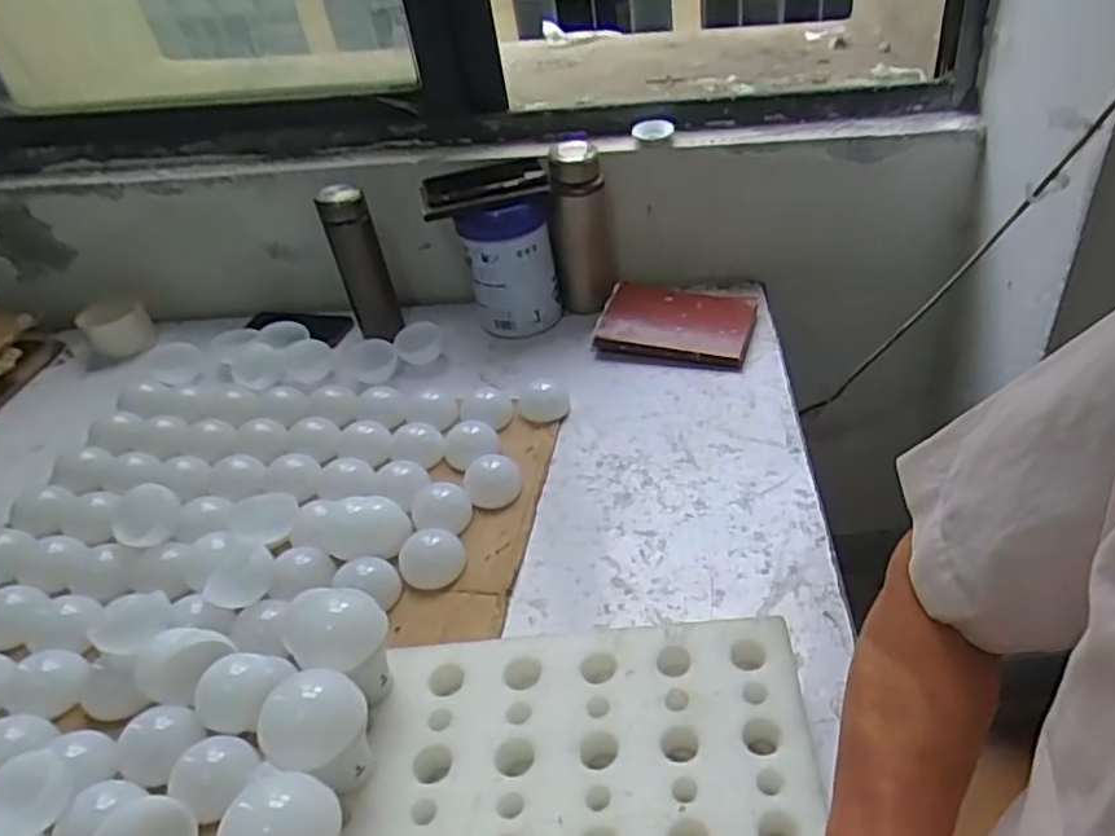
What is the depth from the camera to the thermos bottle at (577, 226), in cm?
112.5
